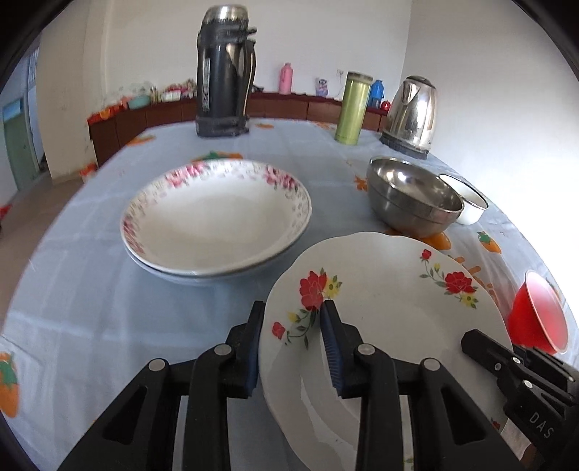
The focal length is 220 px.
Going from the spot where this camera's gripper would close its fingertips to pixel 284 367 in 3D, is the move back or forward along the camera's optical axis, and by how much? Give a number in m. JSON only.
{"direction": "back", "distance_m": 0.039}

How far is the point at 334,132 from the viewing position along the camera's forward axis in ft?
1.848

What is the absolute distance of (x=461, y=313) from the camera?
0.131m

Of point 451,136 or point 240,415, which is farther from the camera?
point 451,136

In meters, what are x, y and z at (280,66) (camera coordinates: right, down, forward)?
(-0.116, -1.939, 1.776)

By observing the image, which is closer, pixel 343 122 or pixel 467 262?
pixel 467 262

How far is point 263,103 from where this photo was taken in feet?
5.801

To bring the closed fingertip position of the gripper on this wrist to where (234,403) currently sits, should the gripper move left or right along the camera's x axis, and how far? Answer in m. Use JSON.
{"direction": "left", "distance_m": 0.034}

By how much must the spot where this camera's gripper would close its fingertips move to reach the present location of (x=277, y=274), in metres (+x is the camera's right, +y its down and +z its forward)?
(-0.012, -0.015, 0.050)

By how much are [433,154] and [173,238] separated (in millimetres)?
2376

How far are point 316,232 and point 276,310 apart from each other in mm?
131

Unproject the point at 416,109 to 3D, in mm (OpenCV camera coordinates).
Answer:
(344, -388, 454)

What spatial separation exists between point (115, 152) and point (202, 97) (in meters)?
2.269

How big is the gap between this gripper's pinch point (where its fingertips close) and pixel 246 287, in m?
0.051

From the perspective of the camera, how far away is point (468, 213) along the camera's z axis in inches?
10.24

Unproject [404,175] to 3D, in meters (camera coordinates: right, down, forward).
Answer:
(0.153, -0.100, 0.262)

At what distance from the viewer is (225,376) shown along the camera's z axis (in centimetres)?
6.5

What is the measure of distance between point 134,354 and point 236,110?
0.482 meters

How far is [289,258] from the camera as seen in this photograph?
7.65 inches

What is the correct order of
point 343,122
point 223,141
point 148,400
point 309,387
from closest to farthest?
point 148,400 < point 309,387 < point 223,141 < point 343,122

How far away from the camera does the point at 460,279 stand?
14.2 cm

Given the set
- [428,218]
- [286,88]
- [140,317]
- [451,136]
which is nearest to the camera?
[140,317]

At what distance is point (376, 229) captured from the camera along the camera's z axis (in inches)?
9.51

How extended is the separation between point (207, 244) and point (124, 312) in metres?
0.096

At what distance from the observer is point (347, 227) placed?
23.7cm

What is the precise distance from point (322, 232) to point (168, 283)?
0.155 m

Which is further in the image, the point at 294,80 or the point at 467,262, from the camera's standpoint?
the point at 294,80
